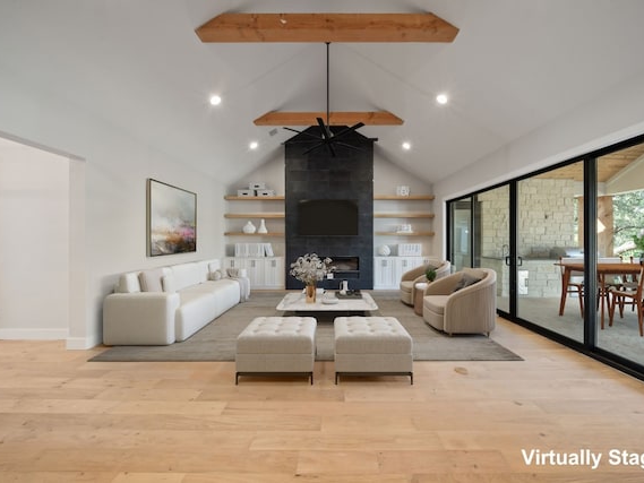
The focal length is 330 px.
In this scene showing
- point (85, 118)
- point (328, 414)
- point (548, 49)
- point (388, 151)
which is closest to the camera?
point (328, 414)

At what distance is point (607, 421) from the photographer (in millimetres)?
2180

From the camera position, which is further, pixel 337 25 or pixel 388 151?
pixel 388 151

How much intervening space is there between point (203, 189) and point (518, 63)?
227 inches

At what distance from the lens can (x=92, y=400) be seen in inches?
101

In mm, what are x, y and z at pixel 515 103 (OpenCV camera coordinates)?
(2288, -1630, 3895)

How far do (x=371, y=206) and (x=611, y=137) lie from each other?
5205 millimetres

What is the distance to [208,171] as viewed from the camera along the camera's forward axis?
7.00 metres

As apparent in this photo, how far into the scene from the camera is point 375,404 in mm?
2448

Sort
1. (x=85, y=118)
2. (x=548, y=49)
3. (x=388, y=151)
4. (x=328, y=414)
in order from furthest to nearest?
(x=388, y=151), (x=85, y=118), (x=548, y=49), (x=328, y=414)

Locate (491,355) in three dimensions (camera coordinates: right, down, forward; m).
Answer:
(1.74, 1.17, 3.38)

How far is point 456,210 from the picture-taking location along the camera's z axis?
7.34 m

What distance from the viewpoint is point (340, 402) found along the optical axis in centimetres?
249

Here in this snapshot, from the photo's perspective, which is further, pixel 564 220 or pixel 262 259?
pixel 262 259

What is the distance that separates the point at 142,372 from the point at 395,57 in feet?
15.4

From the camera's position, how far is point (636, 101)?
2.69m

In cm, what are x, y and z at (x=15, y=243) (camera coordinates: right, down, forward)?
(-367, 3, 409)

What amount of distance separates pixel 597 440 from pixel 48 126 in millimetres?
5005

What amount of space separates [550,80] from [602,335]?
2.89 m

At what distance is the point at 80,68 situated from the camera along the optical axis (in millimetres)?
3158

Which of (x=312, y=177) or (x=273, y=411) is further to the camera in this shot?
(x=312, y=177)

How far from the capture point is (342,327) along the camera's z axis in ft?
10.2

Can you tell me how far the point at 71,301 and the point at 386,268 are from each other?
6.09 meters
